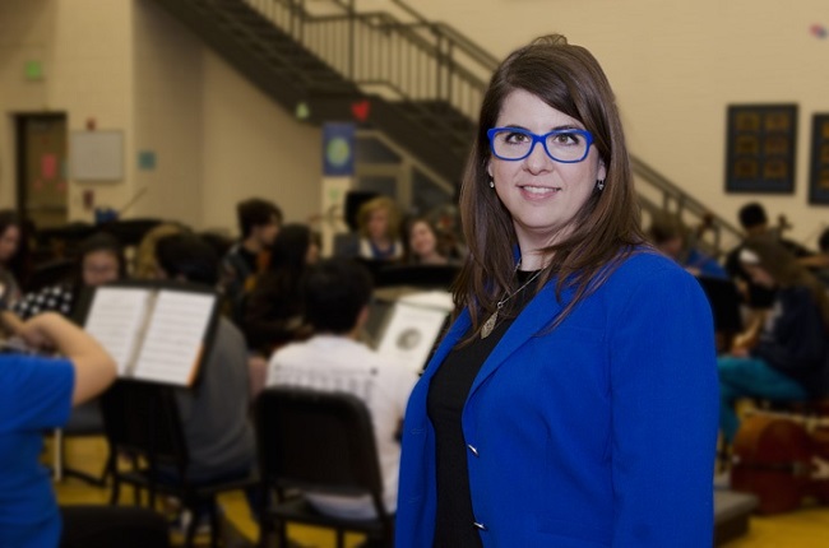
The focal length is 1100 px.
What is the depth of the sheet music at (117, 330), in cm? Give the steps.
Edges: (148, 289), (119, 375)
Real size ≈ 34.0 cm
Apparent size = √((148 − 119)² + (375 − 289)²) = 91 px
Distance from the camera = focal length × real size / apparent size = 1100 × 34.0 / 91 = 411.0 cm
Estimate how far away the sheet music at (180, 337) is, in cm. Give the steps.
Edges: (189, 290), (160, 383)
Real size ≈ 35.0 cm
Apparent size = √((189 − 160)² + (383 − 290)²) = 97 px
Distance from the camera = focal length × real size / apparent size = 1100 × 35.0 / 97 = 396.9 cm
